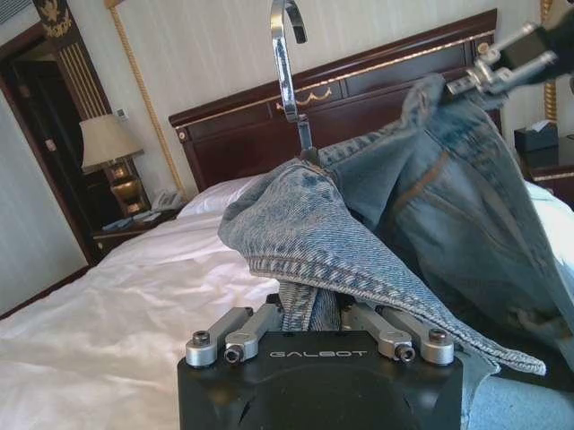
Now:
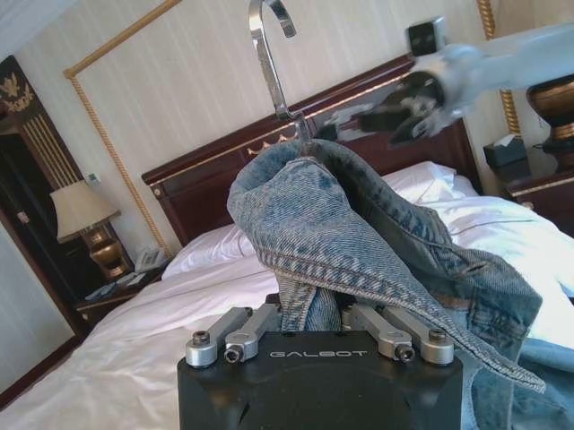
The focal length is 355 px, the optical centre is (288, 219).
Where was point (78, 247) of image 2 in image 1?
[100, 182]
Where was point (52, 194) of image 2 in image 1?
[80, 124]
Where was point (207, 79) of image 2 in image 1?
[245, 26]
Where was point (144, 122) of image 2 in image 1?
[178, 63]
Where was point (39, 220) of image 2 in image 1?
[65, 149]
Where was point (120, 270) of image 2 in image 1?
[137, 206]
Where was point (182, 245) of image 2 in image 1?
[199, 190]
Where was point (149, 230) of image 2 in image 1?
[169, 173]
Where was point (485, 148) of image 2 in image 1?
[516, 131]
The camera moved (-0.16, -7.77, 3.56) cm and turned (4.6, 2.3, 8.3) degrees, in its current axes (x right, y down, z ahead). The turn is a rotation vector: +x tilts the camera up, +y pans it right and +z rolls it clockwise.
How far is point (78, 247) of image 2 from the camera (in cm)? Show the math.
In image 1: (100, 182)
Lens distortion: small
Corrected for the turn = (100, 182) rotated by (-4.6, -2.3, -8.3) degrees = (80, 239)
Parallax in y = 239 - 247 = -8 px, too small to triangulate
Depth by eye ≈ 341.0 cm
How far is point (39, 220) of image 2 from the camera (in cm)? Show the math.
In image 1: (65, 149)
Lens distortion: small
Corrected for the turn = (65, 149) rotated by (-4.6, -2.3, -8.3) degrees = (41, 211)
Parallax in y = 211 - 220 = -9 px, too small to triangulate
Depth by eye ≈ 319.3 cm
